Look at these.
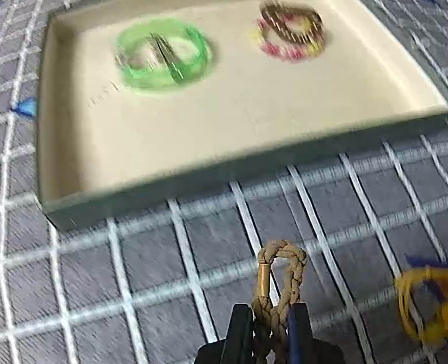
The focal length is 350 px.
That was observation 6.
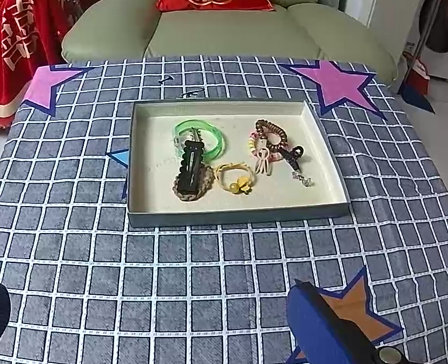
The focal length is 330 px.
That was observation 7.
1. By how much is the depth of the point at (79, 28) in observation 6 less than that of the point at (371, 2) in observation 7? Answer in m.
0.856 metres
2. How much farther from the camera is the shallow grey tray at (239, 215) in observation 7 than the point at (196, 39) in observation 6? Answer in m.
0.125 metres
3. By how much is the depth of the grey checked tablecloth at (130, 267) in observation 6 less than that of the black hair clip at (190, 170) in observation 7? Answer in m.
0.258 metres
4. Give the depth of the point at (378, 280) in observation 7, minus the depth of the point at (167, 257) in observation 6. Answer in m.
0.204 metres
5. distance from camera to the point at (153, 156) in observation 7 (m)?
0.473 metres
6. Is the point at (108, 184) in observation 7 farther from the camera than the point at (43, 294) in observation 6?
yes
